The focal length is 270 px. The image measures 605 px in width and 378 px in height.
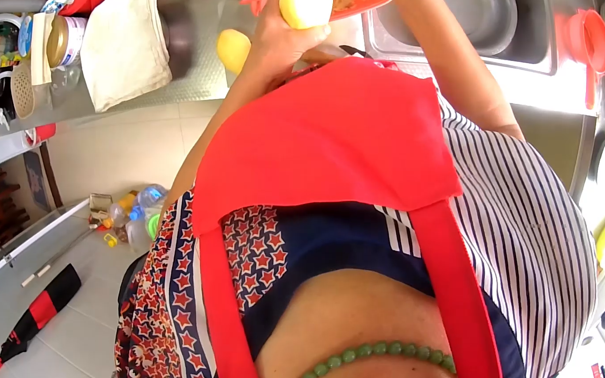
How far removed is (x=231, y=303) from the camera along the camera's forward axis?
0.150 m

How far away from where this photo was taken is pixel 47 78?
0.382 m

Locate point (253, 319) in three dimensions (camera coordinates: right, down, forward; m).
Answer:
(-0.026, 0.075, 0.141)

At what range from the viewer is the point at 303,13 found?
0.236 metres

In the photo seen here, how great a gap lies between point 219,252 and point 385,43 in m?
0.511

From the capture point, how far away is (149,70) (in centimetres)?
43.4

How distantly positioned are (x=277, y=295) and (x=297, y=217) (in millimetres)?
49

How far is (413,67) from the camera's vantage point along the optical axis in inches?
19.52

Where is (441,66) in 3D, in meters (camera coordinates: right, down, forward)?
(0.173, -0.145, 0.277)

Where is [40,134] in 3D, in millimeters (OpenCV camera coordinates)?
(-2090, -372, 1381)

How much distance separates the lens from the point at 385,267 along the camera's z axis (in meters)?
0.127

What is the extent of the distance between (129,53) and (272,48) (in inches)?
14.72

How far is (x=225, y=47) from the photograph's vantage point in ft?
1.508

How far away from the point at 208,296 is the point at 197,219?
0.066 meters

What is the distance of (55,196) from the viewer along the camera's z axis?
1936 mm

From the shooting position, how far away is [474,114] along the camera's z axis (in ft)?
0.908

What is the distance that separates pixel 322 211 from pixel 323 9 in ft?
0.748
